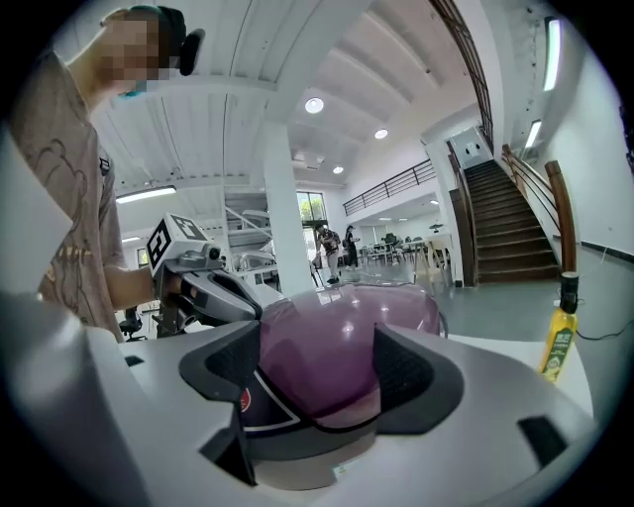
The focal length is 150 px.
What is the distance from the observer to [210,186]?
240.4 centimetres

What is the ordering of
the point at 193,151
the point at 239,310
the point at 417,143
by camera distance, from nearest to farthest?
the point at 239,310, the point at 193,151, the point at 417,143

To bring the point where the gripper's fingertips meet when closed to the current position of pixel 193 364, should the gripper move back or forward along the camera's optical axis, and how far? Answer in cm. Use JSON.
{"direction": "back", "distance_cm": 6.6}

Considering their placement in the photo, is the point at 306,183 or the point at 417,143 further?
the point at 306,183

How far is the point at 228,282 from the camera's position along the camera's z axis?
0.655 feet

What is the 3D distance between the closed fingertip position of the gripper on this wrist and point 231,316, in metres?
0.101

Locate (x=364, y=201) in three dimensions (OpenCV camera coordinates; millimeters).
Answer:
(2402, -2541, 7124)

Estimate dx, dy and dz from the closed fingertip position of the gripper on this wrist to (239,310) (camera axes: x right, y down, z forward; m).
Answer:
(-0.079, 0.013, 0.045)

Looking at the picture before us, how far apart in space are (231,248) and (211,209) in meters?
2.571

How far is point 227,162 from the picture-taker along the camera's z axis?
2.146 m

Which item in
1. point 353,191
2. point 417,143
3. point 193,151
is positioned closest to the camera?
point 193,151

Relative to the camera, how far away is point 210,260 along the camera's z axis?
201mm

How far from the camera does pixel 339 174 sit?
7.744 m

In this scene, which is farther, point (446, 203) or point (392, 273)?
point (392, 273)

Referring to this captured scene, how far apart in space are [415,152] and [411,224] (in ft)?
10.811

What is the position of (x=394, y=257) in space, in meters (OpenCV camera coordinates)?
(3.002, 0.226, 5.343)

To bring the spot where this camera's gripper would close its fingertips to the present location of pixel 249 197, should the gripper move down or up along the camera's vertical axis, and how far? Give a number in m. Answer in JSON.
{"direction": "up", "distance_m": 0.675}

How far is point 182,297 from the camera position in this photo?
150 mm

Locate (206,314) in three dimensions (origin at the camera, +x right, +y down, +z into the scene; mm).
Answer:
(-130, 74, 147)

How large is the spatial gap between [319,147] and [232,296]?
25.704 ft

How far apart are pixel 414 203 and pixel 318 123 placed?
521.7cm

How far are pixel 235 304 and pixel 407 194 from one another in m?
7.070

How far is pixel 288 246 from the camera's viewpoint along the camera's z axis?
135.4 cm

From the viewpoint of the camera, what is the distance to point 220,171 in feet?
7.616

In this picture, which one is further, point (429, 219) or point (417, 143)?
point (429, 219)

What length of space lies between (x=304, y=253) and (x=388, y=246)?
5.074 metres

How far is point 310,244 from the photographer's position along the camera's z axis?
809.5 centimetres
